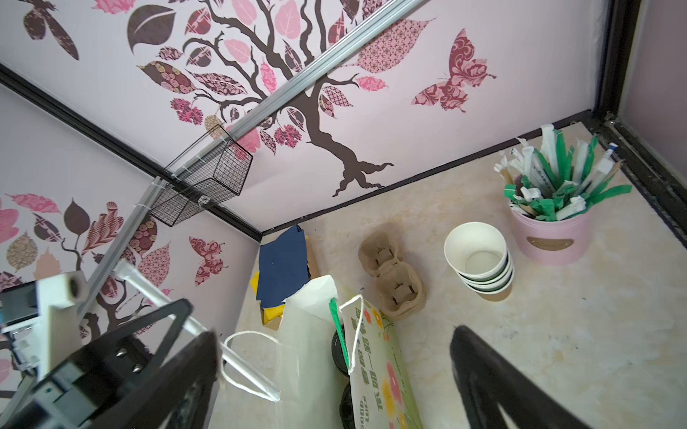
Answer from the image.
Question: Find the depth of point 535,287. Use inches. Tell me briefly.
Answer: Somewhere near 17.5 inches.

Question: depth from camera for point 603,307
Use inches. Tell me briefly.
Answer: That's 15.1 inches.

Question: Point 50,74 and point 306,363: which of them is farther from the lens? Tell me briefly.
Answer: That would be point 50,74.

Question: distance from point 384,319 to point 306,363 in inches? Tell me briefly.
Answer: I'd say 7.6 inches.

Question: Say the depth of point 235,70. Use inches. Tell me briefly.
Answer: I'd estimate 23.3 inches.

Question: How far does point 235,70 sit from point 603,307 in inches? Tell me briefly.
Answer: roughly 33.2 inches

Question: How far from the camera would you say point 384,319 is in inches? Tell me briefly.
Answer: About 20.7 inches from the camera.

